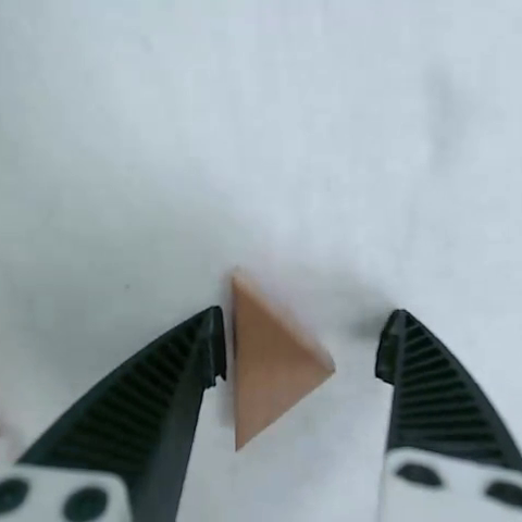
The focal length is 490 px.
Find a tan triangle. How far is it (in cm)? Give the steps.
Location: (269, 371)
Endpoints: (231, 360), (329, 355)
Span in pixels = sqrt((329 - 231)^2 + (360 - 355)^2) = 98 px
Actual span: about 2.5 cm
Distance = focal length * actual span / span in pixels = 490 * 2.5 / 98 = 12.5 cm
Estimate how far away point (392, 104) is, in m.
0.103
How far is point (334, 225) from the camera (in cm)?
11.2
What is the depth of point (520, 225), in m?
0.109
